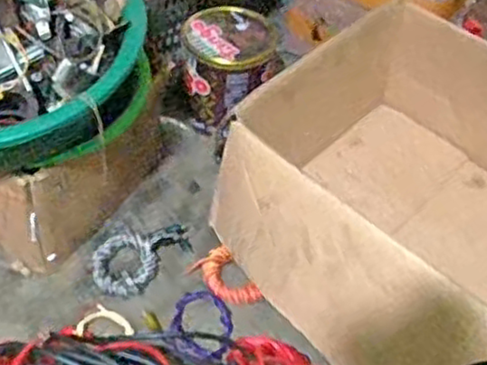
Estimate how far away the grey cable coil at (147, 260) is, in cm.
90.6
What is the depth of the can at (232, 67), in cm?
107.3
